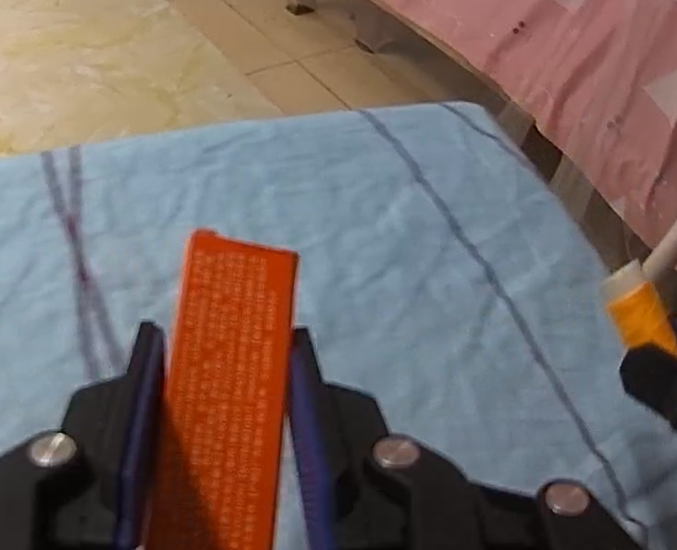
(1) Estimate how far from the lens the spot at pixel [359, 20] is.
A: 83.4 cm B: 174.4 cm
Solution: B
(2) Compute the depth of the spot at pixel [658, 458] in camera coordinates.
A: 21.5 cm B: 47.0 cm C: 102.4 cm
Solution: A
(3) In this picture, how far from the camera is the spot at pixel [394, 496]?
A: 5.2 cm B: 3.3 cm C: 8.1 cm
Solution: C
